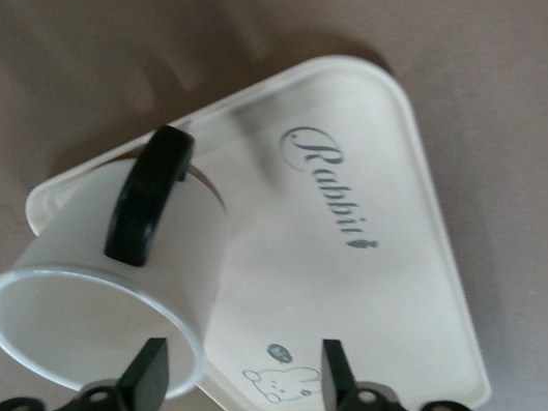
<question>The cup at (90,298): how far in front of the fingers, along the direction the hand points? Use mm.</question>
<answer>Estimated 47 millimetres.</answer>
<question>Would you say the tray at (348,276) is left or right of the gripper?</question>
<answer>Right, as far as I can tell.</answer>
<question>Can you see if the cup at (90,298) is left of the fingertips? (Y/N)</question>
<answer>Y</answer>
